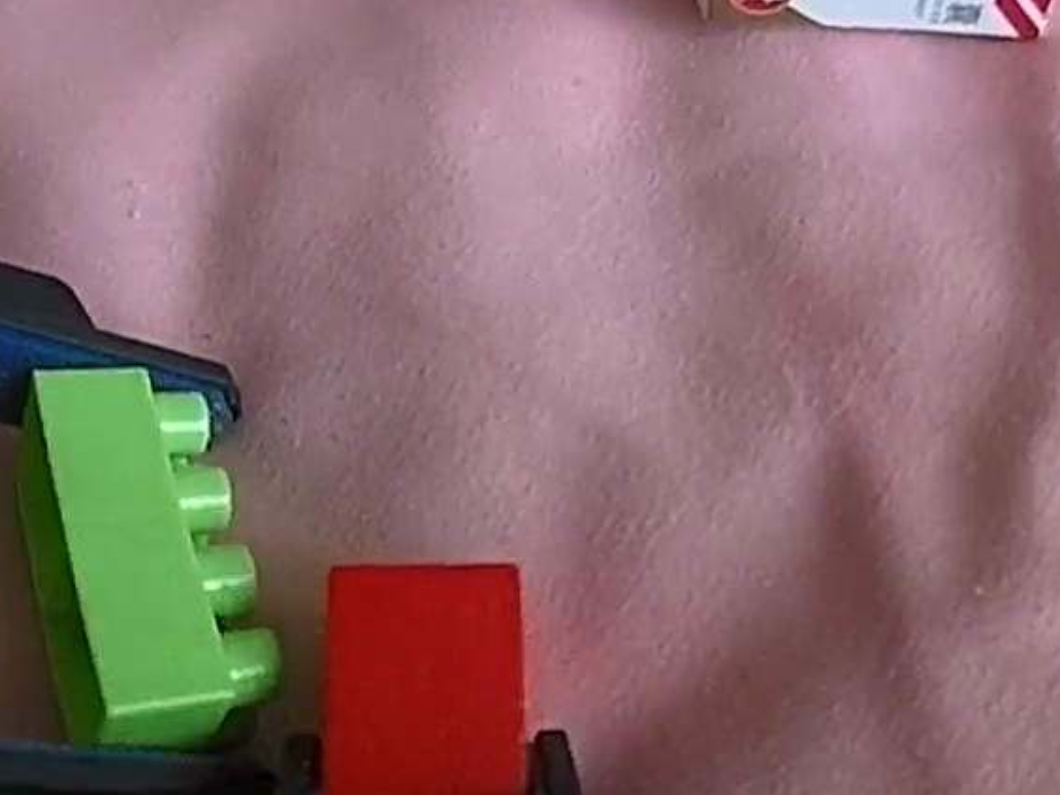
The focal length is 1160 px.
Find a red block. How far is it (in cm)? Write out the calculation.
Position in the image: (430, 686)
Endpoints: (322, 759), (524, 759)
Span in pixels = 524 − 322 = 202 px
Physical span ≈ 1.9 cm
Depth = focal length × physical span ÷ span in pixels = 1160 × 1.9 ÷ 202 = 10.9 cm
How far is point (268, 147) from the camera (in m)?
0.159
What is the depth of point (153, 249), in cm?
15.4
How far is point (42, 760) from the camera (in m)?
0.105
